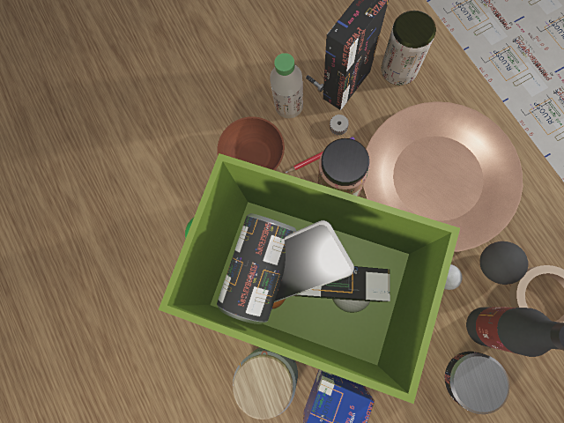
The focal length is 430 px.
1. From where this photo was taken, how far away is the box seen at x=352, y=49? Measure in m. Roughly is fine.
around 0.59 m
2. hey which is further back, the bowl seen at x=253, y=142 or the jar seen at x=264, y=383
the bowl
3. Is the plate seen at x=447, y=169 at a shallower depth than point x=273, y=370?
no
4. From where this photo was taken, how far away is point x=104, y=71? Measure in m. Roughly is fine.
around 0.81 m
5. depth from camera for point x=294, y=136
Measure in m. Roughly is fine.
around 0.76 m
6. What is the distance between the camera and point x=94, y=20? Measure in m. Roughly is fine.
around 0.84 m
